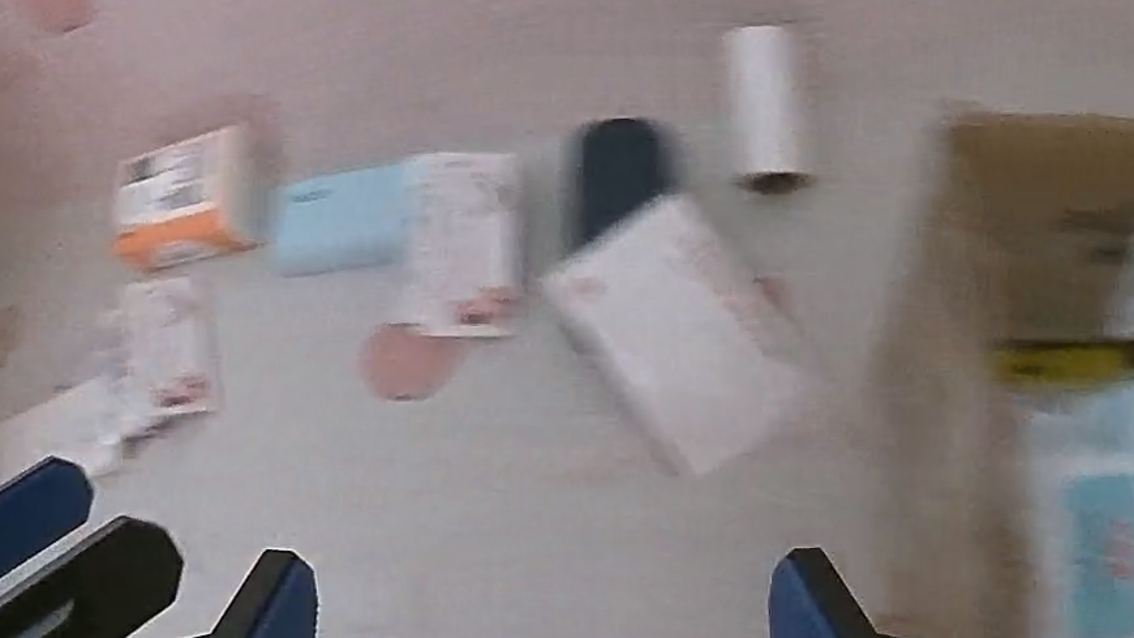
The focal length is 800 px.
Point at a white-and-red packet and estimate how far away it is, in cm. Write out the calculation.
Location: (463, 238)
Edges: (454, 339), (463, 153)
Apparent size = sqrt((463 - 454)^2 + (339 - 153)^2) = 186 px
True size: about 11.1 cm
Distance from the camera = focal length * true size / apparent size = 800 * 11.1 / 186 = 47.7 cm
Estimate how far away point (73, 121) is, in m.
0.574
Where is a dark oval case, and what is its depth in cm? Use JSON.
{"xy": [619, 166], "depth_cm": 47.4}
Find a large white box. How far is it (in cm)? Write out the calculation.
Location: (684, 335)
Edges: (607, 233), (767, 443)
Apparent size = sqrt((767 - 607)^2 + (443 - 233)^2) = 264 px
True size: about 14.4 cm
Distance from the camera = focal length * true size / apparent size = 800 * 14.4 / 264 = 43.6 cm
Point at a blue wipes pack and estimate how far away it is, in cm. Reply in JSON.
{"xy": [1121, 538], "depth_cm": 28.3}
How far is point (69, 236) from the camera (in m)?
0.604
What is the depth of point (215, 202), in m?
0.510
